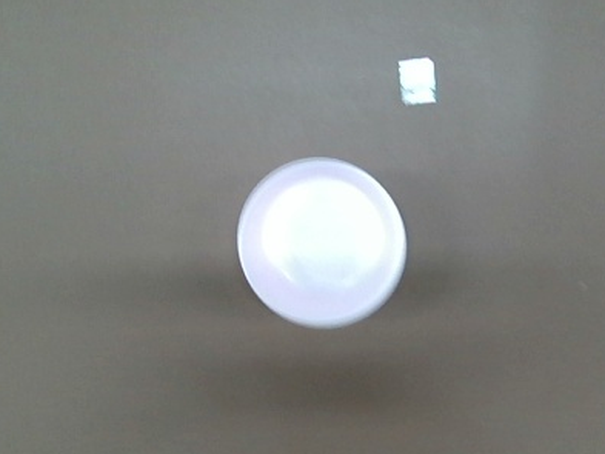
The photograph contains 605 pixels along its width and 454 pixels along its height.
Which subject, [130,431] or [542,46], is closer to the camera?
[542,46]

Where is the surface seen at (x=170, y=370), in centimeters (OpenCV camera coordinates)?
(-10.9, 11.8, 49.0)

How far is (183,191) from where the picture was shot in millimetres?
471

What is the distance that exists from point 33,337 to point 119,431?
10.5 cm

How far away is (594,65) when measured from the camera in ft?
1.45

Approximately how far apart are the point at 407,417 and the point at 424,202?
18.0cm

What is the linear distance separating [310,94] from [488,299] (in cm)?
21.3

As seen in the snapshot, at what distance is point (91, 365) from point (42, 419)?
0.218ft

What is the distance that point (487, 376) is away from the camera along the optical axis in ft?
1.56

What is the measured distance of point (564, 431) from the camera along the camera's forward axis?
1.572 feet

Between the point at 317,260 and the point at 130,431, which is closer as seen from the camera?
the point at 317,260

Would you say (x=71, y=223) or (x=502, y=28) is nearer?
(x=502, y=28)

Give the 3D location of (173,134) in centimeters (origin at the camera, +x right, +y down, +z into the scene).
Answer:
(-9.8, -6.9, 46.6)

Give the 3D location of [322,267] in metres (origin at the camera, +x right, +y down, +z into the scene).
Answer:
(0.016, 0.032, 0.469)

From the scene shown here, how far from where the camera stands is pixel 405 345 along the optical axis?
47.8 centimetres

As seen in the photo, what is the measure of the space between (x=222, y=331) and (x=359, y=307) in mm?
114

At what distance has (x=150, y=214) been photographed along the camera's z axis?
1.558 ft

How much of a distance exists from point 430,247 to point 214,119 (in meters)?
0.19

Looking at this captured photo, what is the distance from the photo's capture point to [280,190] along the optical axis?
18.04 inches

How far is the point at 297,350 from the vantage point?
483mm

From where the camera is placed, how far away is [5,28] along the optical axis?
0.46m
